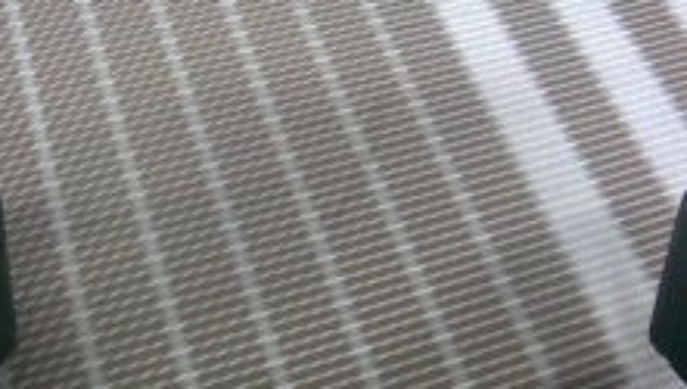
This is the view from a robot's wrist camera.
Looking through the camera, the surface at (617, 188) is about 121 millimetres away.
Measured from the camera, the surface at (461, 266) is 111 millimetres away.
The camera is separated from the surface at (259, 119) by 116 millimetres.
